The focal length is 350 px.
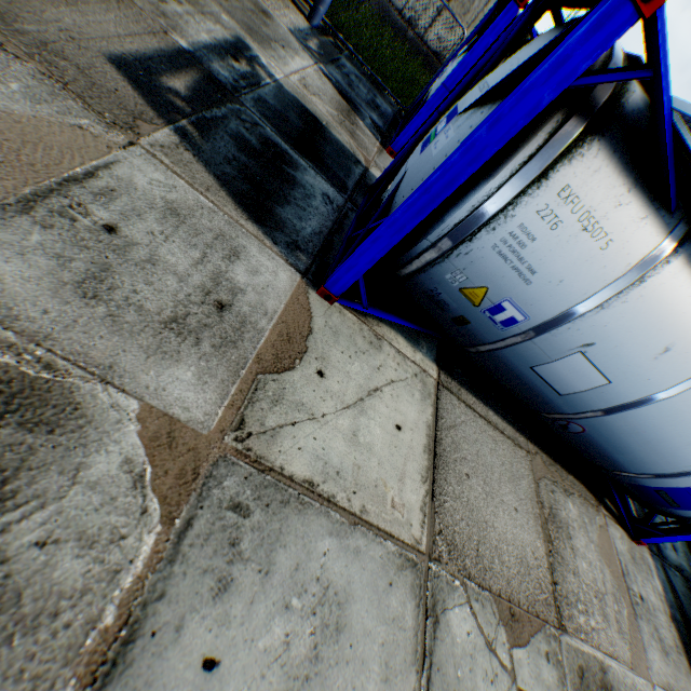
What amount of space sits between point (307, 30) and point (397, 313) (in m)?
7.55

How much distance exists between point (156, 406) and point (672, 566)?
914 cm

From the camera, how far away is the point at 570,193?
263 cm

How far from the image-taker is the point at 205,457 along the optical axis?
222 cm

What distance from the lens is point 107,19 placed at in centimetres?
363

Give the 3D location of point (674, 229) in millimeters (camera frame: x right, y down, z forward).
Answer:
(2686, -948, 2822)

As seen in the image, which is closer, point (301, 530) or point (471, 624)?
point (301, 530)

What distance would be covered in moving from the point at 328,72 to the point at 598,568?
9928mm

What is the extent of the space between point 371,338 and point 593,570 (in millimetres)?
4305

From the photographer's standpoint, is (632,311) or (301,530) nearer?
(301,530)

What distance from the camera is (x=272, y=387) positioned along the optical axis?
9.14ft

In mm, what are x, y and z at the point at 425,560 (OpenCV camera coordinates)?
(682, 1826, 2930)

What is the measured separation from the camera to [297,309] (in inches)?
133

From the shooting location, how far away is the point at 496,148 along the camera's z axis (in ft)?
7.97

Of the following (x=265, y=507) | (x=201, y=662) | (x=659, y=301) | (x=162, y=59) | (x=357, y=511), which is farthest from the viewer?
(x=162, y=59)

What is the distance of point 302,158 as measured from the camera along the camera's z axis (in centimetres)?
488

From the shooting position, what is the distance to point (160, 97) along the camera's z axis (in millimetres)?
3582

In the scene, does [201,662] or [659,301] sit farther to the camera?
[659,301]

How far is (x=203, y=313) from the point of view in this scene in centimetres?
271

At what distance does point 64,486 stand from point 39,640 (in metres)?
0.62

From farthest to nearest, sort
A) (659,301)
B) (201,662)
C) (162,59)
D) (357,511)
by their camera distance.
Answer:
1. (162,59)
2. (659,301)
3. (357,511)
4. (201,662)

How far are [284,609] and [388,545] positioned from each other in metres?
0.98

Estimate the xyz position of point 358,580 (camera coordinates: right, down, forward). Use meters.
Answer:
(0.10, 1.68, 2.48)
